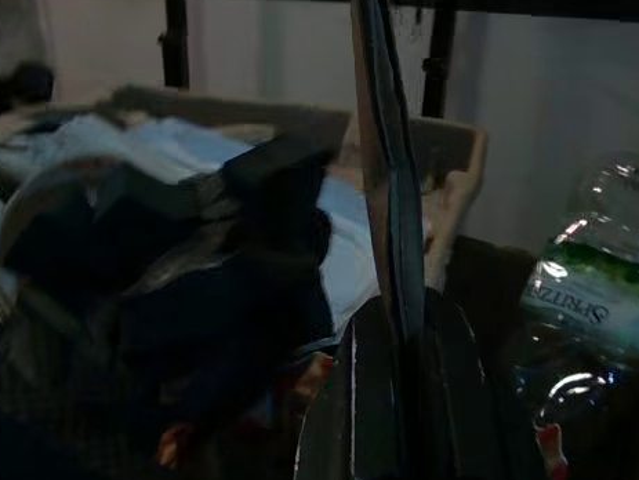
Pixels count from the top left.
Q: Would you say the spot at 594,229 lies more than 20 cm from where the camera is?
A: Yes
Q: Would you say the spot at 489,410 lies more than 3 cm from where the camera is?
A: Yes
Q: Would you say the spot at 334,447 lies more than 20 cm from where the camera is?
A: No
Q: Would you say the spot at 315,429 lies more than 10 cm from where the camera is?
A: No
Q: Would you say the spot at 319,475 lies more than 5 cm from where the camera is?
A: Yes
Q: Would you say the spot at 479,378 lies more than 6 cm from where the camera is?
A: Yes
